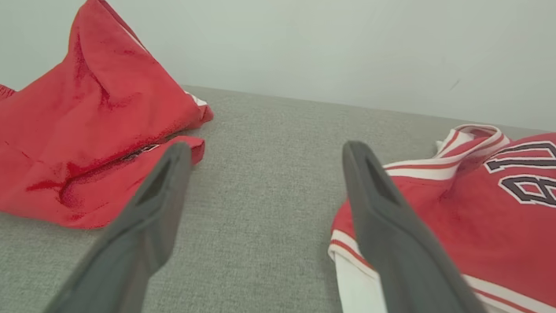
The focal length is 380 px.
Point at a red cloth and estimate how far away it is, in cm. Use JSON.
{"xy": [49, 155], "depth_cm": 26.0}
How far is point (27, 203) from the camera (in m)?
0.24
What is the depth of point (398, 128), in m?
0.42
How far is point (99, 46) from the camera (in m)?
0.33
